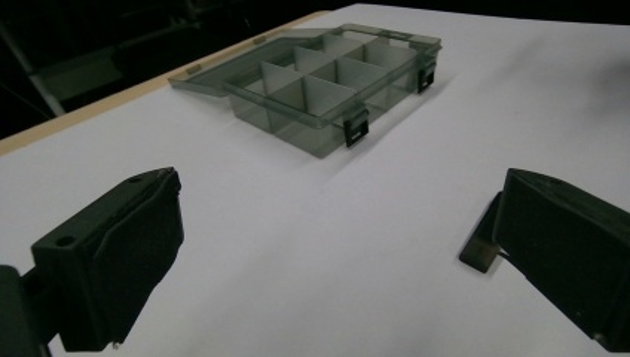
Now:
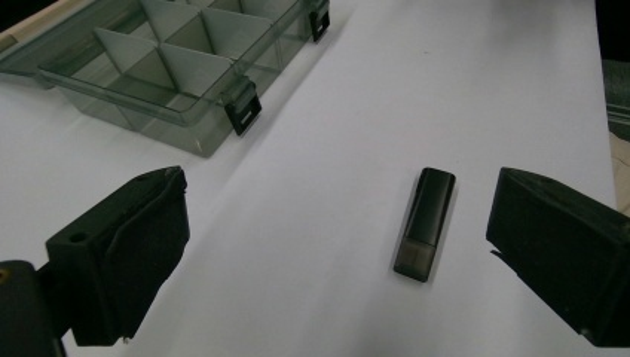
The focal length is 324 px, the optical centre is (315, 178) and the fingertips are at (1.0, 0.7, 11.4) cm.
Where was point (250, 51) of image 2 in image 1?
[366, 90]
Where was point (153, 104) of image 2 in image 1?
[297, 110]
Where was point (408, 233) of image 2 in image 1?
[477, 234]
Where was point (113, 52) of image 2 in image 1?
[267, 80]
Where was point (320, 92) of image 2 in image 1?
[417, 129]
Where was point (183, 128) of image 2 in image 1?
[315, 130]
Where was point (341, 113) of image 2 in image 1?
[432, 146]
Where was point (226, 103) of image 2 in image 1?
[345, 120]
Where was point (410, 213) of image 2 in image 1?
[481, 221]
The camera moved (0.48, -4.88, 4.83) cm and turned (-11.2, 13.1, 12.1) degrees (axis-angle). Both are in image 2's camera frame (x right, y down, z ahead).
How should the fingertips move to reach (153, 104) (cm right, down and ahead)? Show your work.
Match in image 1: (297, 110)
Lens distortion: small
Corrected for the turn = (297, 110) rotated by (11.2, -13.1, -12.1) degrees = (194, 50)
Shift in y = 50 - 104 = -54 px
Pixels from centre = 50 - 178 = -128 px
Depth = (focal length * move down - pixels from centre * move ahead) / shift = (324 * (-4.88) - (-128) * 4.83) / (-54) = (-1581.12 - (-618.24)) / (-54) = -962.88 / (-54) = 17.8 cm
Right of the camera = (x - centre x) * depth / focal length = (153 - 315) * 17.8 / 324 = -8.9 cm
Down from the camera = (y - centre y) * depth / focal length = (104 - 178) * 17.8 / 324 = -4.1 cm
From the fingertips = (right, down, depth) - fingertips = (-8.9, -4.1, 17.8) - (1.0, 0.7, 11.4) = (-9.9, -4.8, 6.4) cm
Would the fingertips close on that exact spot? no
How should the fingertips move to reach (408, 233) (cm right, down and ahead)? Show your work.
Match in image 1: (477, 234)
Lens distortion: small
Corrected for the turn = (477, 234) rotated by (11.2, -13.1, -12.1) degrees = (393, 144)
Shift in y = 144 - 233 = -89 px
Pixels from centre = 144 - 178 = -34 px
Depth = (focal length * move down - pixels from centre * move ahead) / shift = (324 * (-4.88) - (-34) * 4.83) / (-89) = (-1581.12 - (-164.22)) / (-89) = -1416.9 / (-89) = 15.9 cm
Right of the camera = (x - centre x) * depth / focal length = (408 - 315) * 15.9 / 324 = 4.6 cm
Down from the camera = (y - centre y) * depth / focal length = (233 - 178) * 15.9 / 324 = 2.7 cm
From the fingertips = (right, down, depth) - fingertips = (4.6, 2.7, 15.9) - (1.0, 0.7, 11.4) = (3.6, 2.0, 4.5) cm
Would the fingertips close on that exact spot? no
